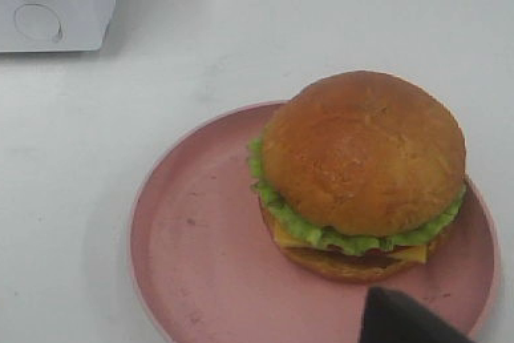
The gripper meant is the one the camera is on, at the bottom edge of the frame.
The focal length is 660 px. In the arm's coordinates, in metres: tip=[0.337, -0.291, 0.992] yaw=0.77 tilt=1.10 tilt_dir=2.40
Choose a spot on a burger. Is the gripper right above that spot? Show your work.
Burger: at (361, 174)
Where the gripper would land: below the picture
Offset right in the picture ≈ 0.081 m
Offset up in the picture ≈ 0.155 m
Picture right, in the arm's axes = (cos(yaw), sin(yaw)) = (cos(0.77), sin(0.77)) = (0.718, 0.696)
Picture up, in the arm's axes = (-sin(yaw), cos(yaw)) = (-0.696, 0.718)
Move = offset right × picture right + offset up × picture up = 0.081 × (0.718, 0.696) + 0.155 × (-0.696, 0.718) = (-0.050, 0.168) m
Target = tip + move = (0.337, -0.291) + (-0.050, 0.168) = (0.287, -0.123) m
Distance to move = √((-0.050)² + 0.168²) = 0.175 m
Lined up (within 0.02 m)? 0.175 ≥ 0.02, so no
